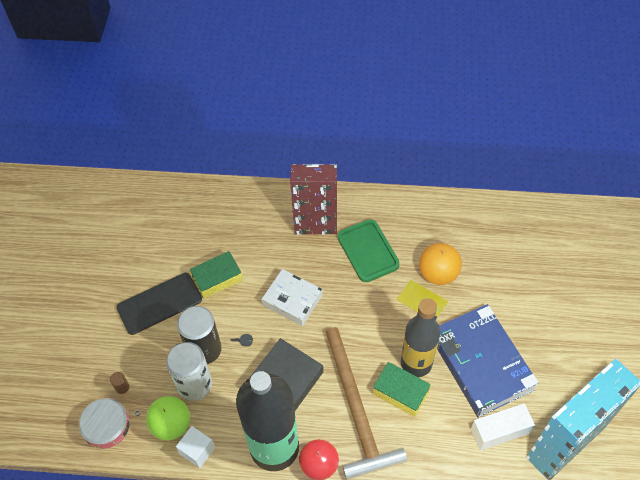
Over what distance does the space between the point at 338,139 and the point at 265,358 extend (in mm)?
1519

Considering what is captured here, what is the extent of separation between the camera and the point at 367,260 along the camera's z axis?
166.9 centimetres

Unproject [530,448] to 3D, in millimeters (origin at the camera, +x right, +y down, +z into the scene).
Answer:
(371, 368, 1468)

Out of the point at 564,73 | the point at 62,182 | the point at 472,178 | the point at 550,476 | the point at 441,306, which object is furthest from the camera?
the point at 564,73

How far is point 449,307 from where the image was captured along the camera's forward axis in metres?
1.615

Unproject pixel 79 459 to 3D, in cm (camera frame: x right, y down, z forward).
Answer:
(-42.5, 38.8, 147.3)

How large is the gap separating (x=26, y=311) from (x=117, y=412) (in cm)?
30.9

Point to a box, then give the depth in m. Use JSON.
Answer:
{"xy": [292, 297], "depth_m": 1.599}

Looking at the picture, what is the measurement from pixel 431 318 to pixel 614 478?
43.6 cm

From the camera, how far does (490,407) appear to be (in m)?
1.486

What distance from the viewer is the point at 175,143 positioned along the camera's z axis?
9.611 feet

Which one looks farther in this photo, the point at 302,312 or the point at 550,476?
the point at 302,312

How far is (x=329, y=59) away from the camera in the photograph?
312.3 cm

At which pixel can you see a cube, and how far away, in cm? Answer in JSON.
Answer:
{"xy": [195, 447], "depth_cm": 143.4}

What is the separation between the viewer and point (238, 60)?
3.129 meters

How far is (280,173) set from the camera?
2.853 meters

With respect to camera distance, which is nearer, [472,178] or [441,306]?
[441,306]

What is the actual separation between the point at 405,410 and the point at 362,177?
1.437 meters

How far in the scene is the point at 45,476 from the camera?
2325 millimetres
